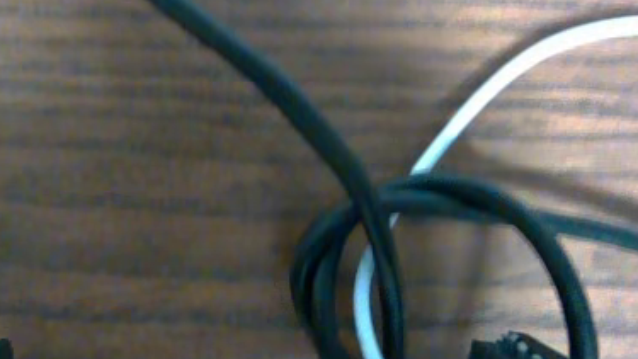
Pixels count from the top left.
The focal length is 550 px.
By my estimate, the spot at pixel (349, 244) is 11.7 cm from the camera.
The segment joining the spot at pixel (577, 232) and the spot at pixel (206, 121) has a length of 8.6 cm.
The spot at pixel (39, 336) has a depth from the camera of 9.9 cm.
The straight-line distance between the spot at pixel (349, 244) and the spot at pixel (523, 223) is 4.0 cm.
From where the picture was taken, the spot at pixel (523, 223) is about 12.8 cm away.
The z-distance from the camera to the spot at pixel (577, 232) is 13.2 cm.
Relative to the camera, the spot at pixel (206, 121) sits at a depth of 11.0 cm.
A straight line from the spot at pixel (39, 336) to the spot at pixel (182, 22) would be 6.7 cm long.
